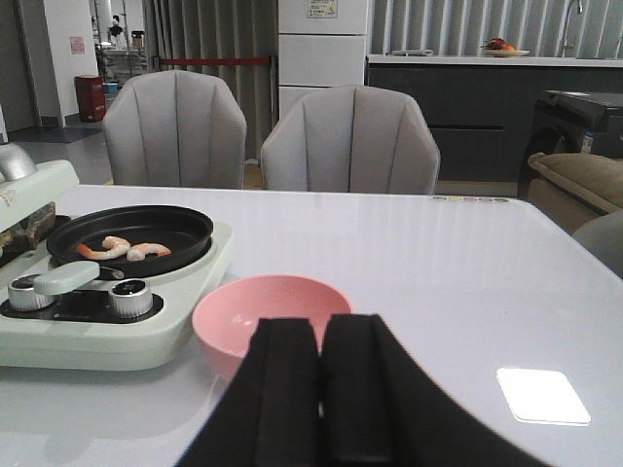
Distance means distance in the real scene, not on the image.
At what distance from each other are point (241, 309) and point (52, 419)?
0.532 ft

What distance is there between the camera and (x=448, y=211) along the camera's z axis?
32.39 inches

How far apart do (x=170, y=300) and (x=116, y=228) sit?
7.80 inches

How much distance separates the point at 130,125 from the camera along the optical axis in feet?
5.523

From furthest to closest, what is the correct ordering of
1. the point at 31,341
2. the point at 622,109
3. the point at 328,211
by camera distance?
the point at 622,109 > the point at 328,211 > the point at 31,341

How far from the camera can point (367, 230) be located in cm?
74.1

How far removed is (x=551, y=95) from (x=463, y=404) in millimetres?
1932

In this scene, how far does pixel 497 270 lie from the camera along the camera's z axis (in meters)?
0.615

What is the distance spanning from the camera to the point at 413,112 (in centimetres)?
127.8

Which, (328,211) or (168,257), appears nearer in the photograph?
(168,257)

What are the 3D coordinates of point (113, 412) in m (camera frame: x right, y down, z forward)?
(-0.150, 0.146, 0.372)

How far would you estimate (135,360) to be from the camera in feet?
1.233

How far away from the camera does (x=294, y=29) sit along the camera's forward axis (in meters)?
3.072

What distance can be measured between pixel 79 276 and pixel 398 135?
1043 mm

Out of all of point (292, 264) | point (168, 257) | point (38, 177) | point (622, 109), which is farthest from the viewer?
point (622, 109)

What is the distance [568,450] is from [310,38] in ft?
9.990

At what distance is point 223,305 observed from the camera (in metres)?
0.408

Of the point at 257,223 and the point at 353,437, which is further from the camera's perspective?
the point at 257,223

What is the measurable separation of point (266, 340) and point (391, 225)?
0.672m

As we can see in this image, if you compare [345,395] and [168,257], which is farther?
[168,257]

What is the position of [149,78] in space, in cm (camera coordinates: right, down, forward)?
(-57.4, -51.8, 173.4)

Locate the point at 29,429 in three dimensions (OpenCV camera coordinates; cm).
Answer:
(-20.5, 15.2, 35.4)

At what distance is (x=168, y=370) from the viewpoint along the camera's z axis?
416 mm
